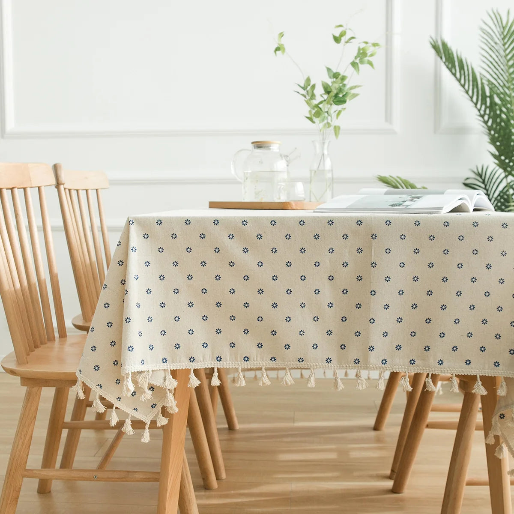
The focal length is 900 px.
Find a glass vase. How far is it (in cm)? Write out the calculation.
Pixel: (321, 172)
Edge pixels: (320, 201), (322, 133)
Size in pixels = √((322 - 320)² + (201 - 133)²) = 68 px
True size ≈ 18.9 cm
Depth = focal length × true size / size in pixels = 900 × 18.9 / 68 = 250.1 cm
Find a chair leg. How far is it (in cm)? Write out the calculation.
Pixel: (413, 438)
Edge pixels: (396, 491), (434, 375)
Size in pixels = √((434 - 396)² + (491 - 375)²) = 122 px
True size ≈ 32.1 cm
Depth = focal length × true size / size in pixels = 900 × 32.1 / 122 = 236.8 cm
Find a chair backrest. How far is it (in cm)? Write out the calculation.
Pixel: (85, 231)
Edge pixels: (77, 171), (90, 321)
Size in pixels = √((90 - 77)² + (321 - 171)²) = 151 px
True size ≈ 45.3 cm
Depth = focal length × true size / size in pixels = 900 × 45.3 / 151 = 270.0 cm
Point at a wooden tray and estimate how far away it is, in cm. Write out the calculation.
Pixel: (266, 204)
Edge pixels: (208, 204), (319, 204)
Size in pixels = 319 - 208 = 111 px
True size ≈ 28.0 cm
Depth = focal length × true size / size in pixels = 900 × 28.0 / 111 = 227.0 cm
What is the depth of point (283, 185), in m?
2.487
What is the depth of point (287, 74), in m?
3.503
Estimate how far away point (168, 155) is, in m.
3.577
